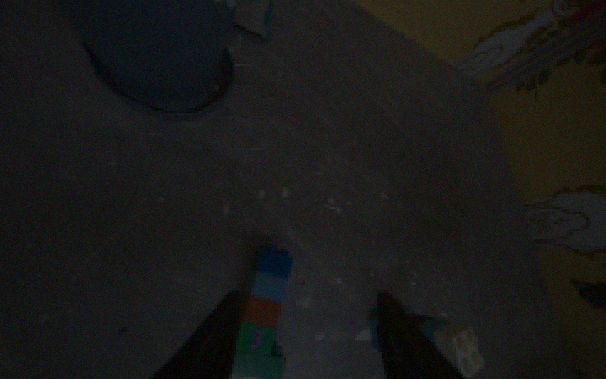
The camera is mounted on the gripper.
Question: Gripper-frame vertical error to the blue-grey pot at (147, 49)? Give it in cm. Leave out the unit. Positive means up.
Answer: 10.0

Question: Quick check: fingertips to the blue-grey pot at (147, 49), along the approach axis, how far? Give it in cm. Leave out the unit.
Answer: 11.4

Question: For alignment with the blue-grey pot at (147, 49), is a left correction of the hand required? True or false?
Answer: True

